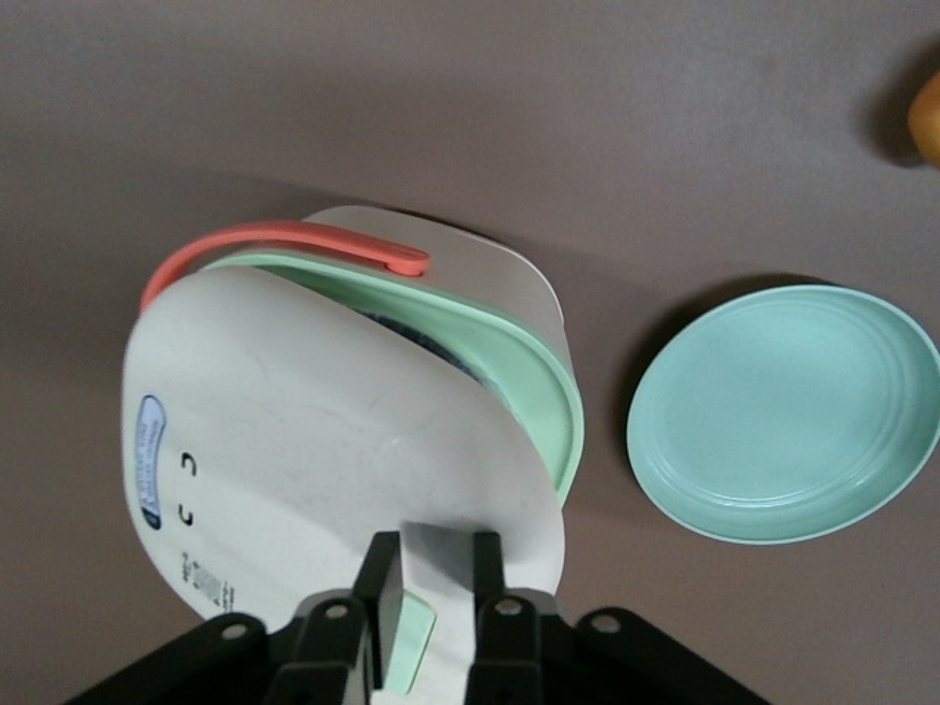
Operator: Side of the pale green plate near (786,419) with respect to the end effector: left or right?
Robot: right
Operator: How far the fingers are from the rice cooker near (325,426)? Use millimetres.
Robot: 50 millimetres
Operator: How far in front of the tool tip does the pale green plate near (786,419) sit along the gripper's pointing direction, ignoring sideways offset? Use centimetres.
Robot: 23.5 centimetres
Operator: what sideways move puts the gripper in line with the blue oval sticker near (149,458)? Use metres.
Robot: 0.112 metres to the left
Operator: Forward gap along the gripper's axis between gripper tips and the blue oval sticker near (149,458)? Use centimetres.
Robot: 5.5 centimetres
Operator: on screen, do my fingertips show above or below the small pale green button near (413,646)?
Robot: above
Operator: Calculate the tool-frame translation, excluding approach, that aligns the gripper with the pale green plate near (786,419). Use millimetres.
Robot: 223 millimetres to the right, 22 millimetres down
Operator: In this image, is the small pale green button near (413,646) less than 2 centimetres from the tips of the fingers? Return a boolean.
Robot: false
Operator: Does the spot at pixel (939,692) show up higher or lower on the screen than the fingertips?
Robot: lower
